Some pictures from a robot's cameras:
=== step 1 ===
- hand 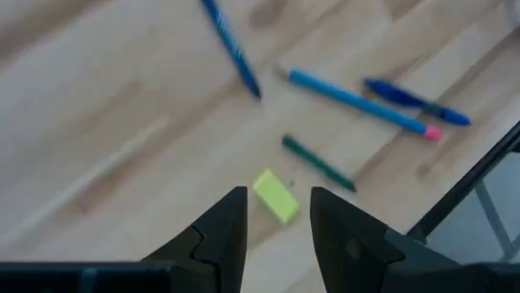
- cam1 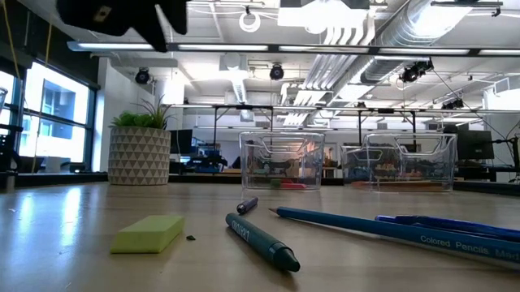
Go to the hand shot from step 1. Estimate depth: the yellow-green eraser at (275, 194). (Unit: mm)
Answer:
roughly 260 mm
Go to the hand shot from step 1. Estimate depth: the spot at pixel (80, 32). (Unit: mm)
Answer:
roughly 198 mm
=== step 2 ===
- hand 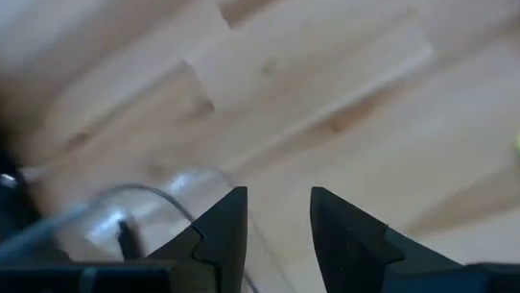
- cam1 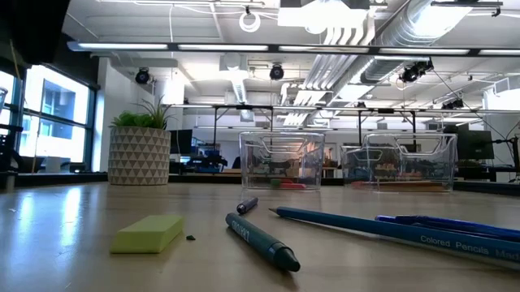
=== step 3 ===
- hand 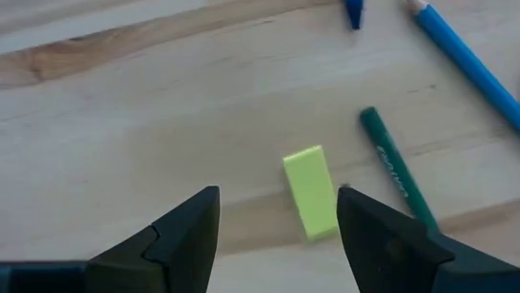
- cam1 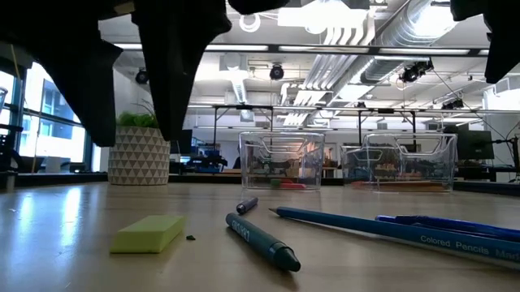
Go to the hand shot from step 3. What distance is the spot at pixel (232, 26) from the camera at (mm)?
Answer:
roughly 142 mm
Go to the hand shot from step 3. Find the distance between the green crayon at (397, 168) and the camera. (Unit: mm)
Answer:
roughly 158 mm
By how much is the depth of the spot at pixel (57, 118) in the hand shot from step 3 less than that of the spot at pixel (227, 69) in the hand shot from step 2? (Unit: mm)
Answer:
88 mm
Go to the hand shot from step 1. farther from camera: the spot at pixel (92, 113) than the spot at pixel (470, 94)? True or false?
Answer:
false
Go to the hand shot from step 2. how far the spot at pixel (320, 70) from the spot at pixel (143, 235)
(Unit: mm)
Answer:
roughly 194 mm
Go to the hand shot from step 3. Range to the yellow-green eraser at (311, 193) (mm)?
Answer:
roughly 161 mm
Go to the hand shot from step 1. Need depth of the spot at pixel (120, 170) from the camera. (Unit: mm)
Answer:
roughly 216 mm
